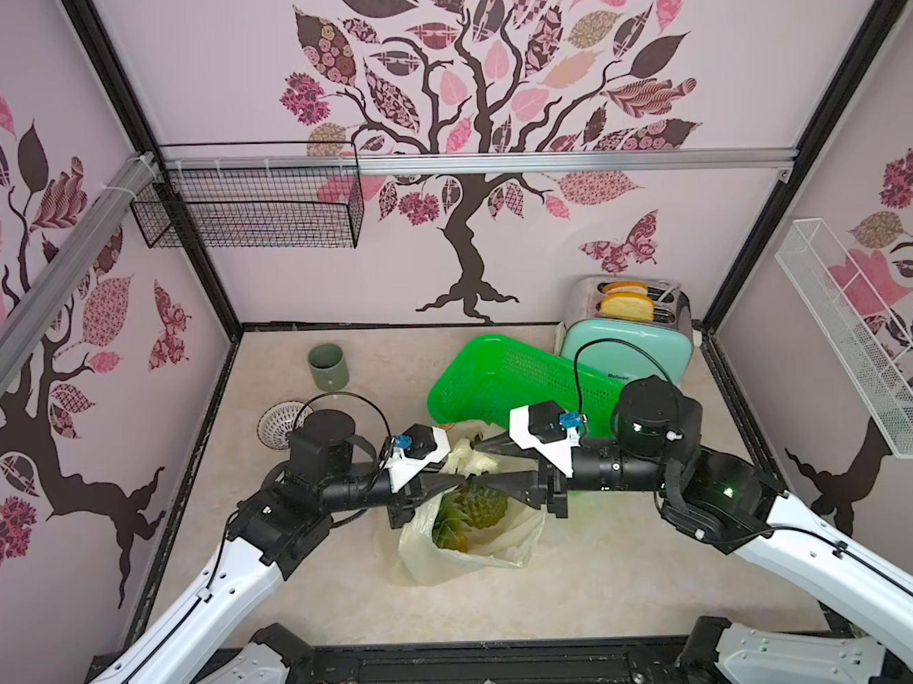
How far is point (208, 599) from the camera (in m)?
0.460
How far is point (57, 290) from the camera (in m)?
0.677
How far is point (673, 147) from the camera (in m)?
0.950
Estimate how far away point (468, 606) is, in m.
0.825
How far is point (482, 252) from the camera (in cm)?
113.2
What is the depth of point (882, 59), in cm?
79.4
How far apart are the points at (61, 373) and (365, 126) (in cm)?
63.5
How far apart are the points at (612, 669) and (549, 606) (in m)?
0.124
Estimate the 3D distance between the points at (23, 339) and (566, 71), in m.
0.887
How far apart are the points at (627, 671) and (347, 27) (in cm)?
108.4
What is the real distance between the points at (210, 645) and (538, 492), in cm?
33.6
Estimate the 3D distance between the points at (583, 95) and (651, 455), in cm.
69.0
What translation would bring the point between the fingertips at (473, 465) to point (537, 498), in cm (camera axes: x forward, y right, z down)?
-4.6, 6.4, 2.7
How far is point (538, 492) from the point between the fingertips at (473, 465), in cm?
8.9
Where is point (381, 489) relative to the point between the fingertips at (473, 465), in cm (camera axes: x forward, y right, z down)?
3.0, -10.8, 3.4
